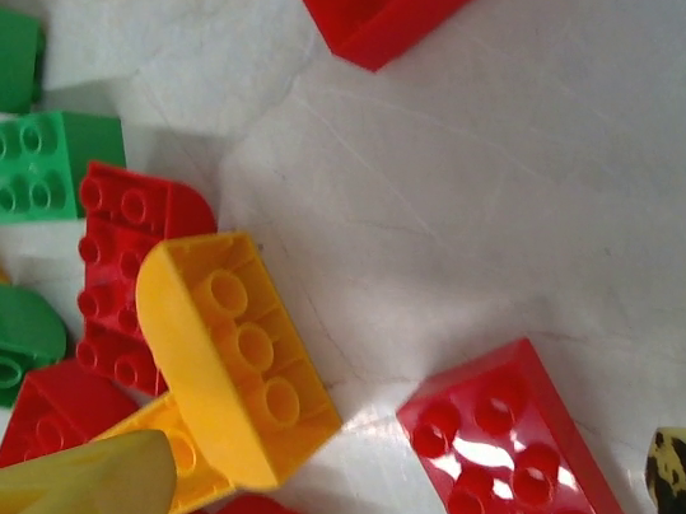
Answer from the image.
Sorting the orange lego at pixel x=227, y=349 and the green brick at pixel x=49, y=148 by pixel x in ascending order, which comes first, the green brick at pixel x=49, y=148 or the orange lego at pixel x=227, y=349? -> the green brick
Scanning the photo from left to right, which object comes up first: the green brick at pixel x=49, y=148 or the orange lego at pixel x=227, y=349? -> the green brick
